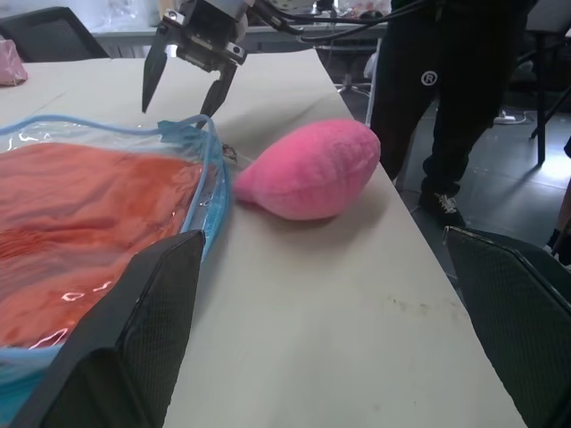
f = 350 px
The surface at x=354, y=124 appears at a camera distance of 0.228 meters.
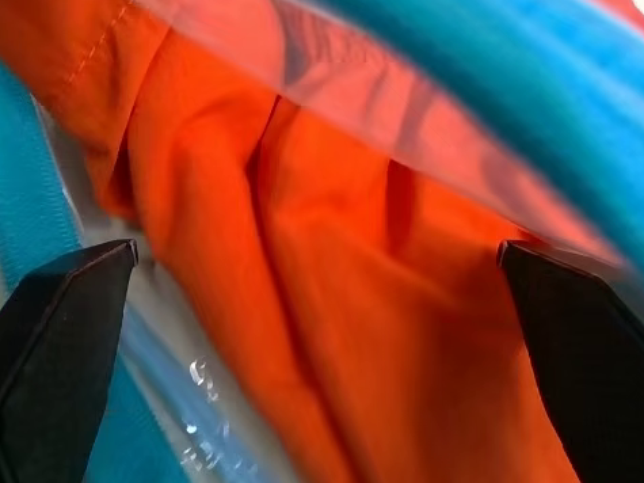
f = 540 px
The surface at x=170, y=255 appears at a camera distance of 0.090 meters.
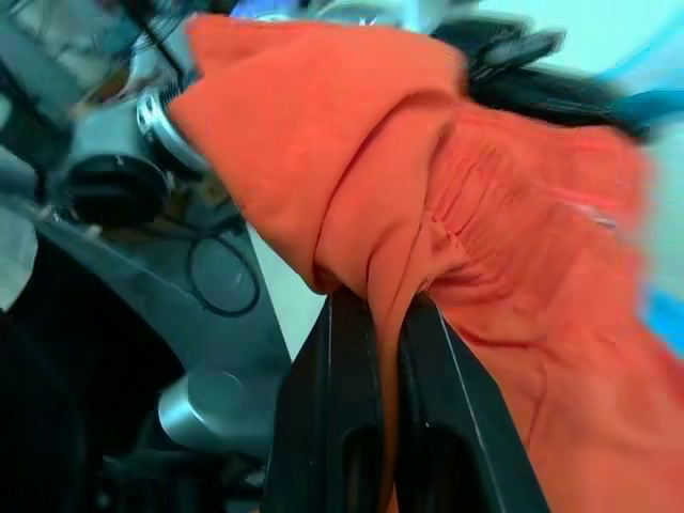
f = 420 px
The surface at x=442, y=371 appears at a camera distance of 0.064 meters.
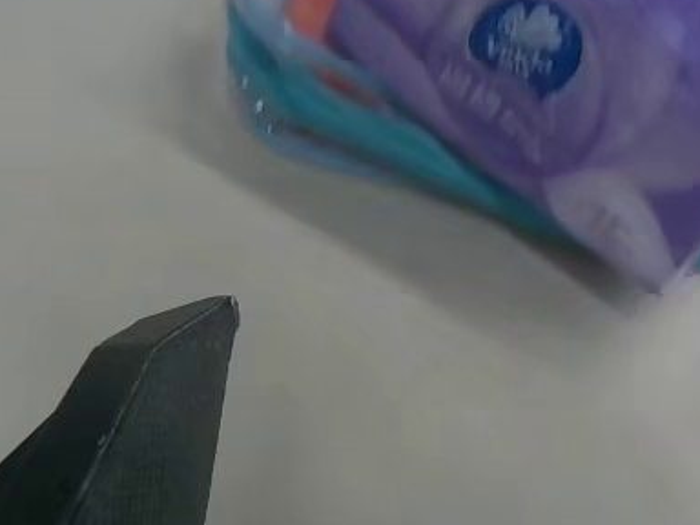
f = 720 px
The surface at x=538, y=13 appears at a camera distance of 0.162 meters.
